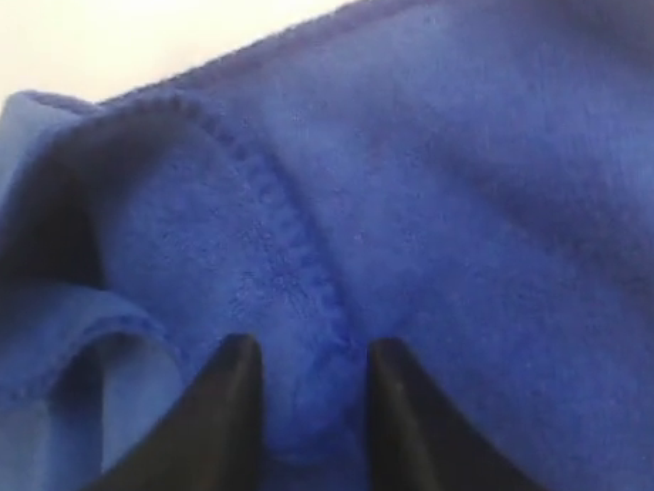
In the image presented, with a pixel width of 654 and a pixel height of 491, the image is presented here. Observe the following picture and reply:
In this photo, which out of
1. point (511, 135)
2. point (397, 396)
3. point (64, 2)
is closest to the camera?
point (397, 396)

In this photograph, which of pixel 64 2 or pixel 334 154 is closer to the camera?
pixel 334 154

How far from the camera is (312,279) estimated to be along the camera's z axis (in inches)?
5.06

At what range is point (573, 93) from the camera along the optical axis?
11.3cm

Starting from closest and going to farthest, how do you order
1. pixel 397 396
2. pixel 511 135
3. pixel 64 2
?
pixel 397 396, pixel 511 135, pixel 64 2

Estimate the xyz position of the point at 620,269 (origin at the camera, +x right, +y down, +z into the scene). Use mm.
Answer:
(45, 4, 110)

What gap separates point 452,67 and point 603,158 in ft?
0.098

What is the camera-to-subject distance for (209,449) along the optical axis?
8.2cm

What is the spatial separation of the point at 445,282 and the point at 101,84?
120 mm

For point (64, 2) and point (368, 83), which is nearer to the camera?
point (368, 83)

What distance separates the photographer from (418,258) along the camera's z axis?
4.89 inches

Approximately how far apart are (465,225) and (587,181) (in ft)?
0.069

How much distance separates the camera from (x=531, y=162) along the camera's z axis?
115 mm

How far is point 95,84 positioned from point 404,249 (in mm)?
113

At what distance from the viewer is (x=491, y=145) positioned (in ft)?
0.389

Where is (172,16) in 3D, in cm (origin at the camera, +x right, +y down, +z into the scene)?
(-3.9, -5.8, 17.5)

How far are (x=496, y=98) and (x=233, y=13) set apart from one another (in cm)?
7.4

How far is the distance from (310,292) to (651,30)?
0.231 feet

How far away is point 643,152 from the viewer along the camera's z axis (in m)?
0.107

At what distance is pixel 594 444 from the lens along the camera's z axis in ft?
0.362

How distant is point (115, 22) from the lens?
18.8cm

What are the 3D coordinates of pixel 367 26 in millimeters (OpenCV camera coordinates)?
(8, -42, 132)

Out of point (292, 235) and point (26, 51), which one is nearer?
point (292, 235)
